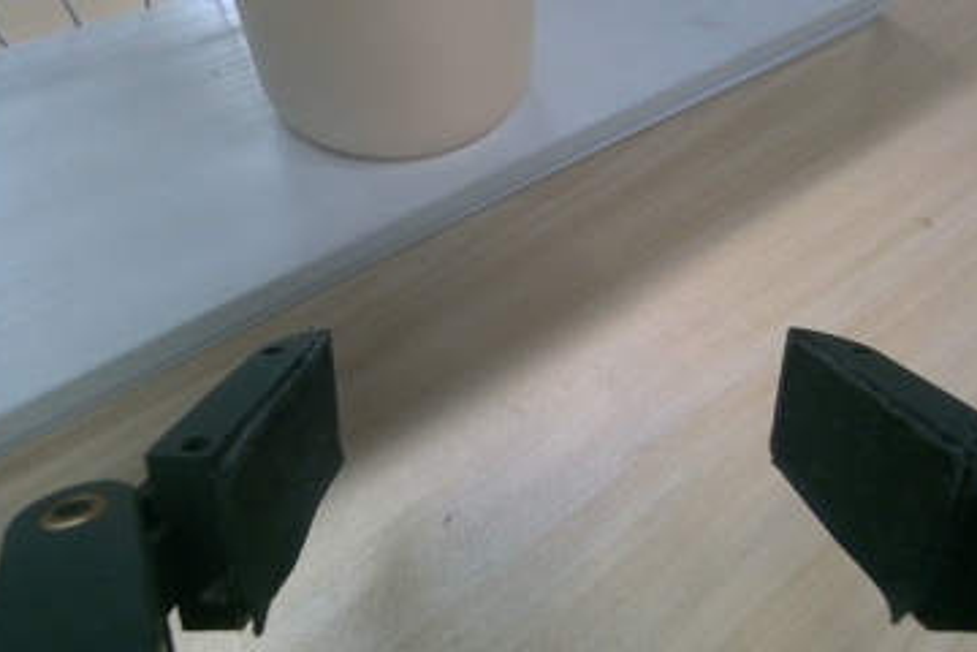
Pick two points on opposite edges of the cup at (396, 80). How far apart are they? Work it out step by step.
Real span ≈ 8.0 cm
Edges: (261, 80), (527, 80)
Span in the image = 527 - 261 = 266 px
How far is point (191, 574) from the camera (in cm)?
6.6
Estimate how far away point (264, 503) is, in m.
0.07
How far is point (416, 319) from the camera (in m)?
0.16
